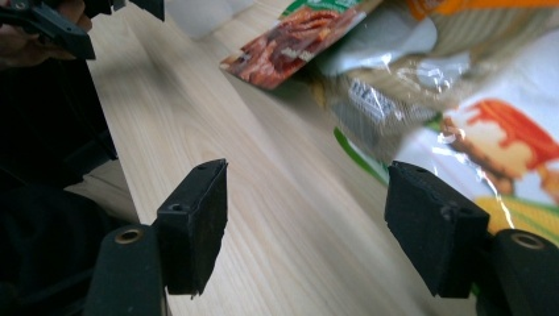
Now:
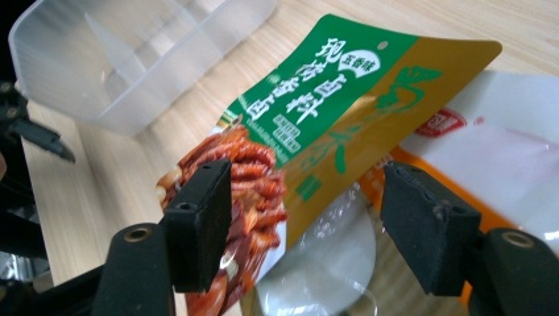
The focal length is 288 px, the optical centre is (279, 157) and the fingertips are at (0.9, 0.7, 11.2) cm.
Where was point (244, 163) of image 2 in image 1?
[310, 22]
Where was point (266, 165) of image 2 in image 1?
[330, 18]
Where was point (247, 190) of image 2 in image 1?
[313, 32]
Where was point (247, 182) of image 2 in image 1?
[313, 29]
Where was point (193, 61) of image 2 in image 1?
out of view
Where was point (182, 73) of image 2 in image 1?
out of view
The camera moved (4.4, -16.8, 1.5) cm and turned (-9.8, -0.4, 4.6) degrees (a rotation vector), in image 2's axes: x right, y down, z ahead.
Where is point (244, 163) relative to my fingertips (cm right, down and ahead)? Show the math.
Same point in image 1: (310, 22)
Lens distortion: small
Corrected for the turn = (310, 22) rotated by (9.8, 0.4, -4.6) degrees = (301, -47)
Shift in y = -47 - 163 = -210 px
Pixels from centre = -47 - 157 = -204 px
Depth = (focal length · move down - pixels from centre · move ahead) / shift = (288 · (-16.8) - (-204) · 1.5) / (-210) = (-4838.4 - (-306)) / (-210) = -4532.4 / (-210) = 21.6 cm
Right of the camera = (x - centre x) · depth / focal length = (244 - 279) · 21.6 / 288 = -2.6 cm
Down from the camera = (y - centre y) · depth / focal length = (163 - 157) · 21.6 / 288 = 0.5 cm
From the fingertips = (right, down, depth) - fingertips = (-2.6, 0.5, 21.6) - (0.9, 0.7, 11.2) = (-3.5, -0.2, 10.4) cm
Is that point where the fingertips would close? no
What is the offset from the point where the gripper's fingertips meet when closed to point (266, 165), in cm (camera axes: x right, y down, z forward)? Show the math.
Same point in image 1: (330, 18)
Lens distortion: small
Corrected for the turn = (330, 18) rotated by (9.8, 0.4, -4.6) degrees = (323, -53)
Shift in y = -53 - 165 = -218 px
Pixels from centre = -53 - 157 = -210 px
Depth = (focal length · move down - pixels from centre · move ahead) / shift = (288 · (-16.8) - (-210) · 1.5) / (-218) = (-4838.4 - (-315)) / (-218) = -4523.4 / (-218) = 20.7 cm
Right of the camera = (x - centre x) · depth / focal length = (266 - 279) · 20.7 / 288 = -0.9 cm
Down from the camera = (y - centre y) · depth / focal length = (165 - 157) · 20.7 / 288 = 0.6 cm
From the fingertips = (right, down, depth) - fingertips = (-0.9, 0.6, 20.7) - (0.9, 0.7, 11.2) = (-1.8, -0.1, 9.5) cm
Is that point where the fingertips would close? no
